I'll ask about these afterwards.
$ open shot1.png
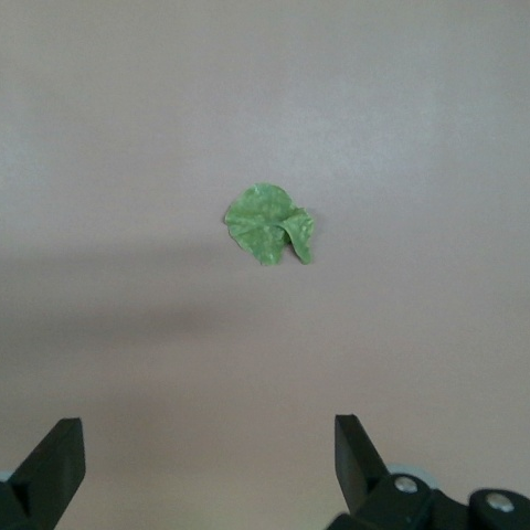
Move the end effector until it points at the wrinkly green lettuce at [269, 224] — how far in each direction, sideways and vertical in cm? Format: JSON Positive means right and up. {"right_cm": 5.7, "up_cm": 6.8}
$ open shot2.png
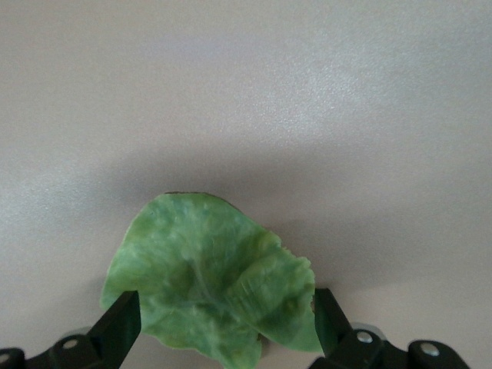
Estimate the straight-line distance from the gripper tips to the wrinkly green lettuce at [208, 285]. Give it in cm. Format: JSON {"value_cm": 1.2}
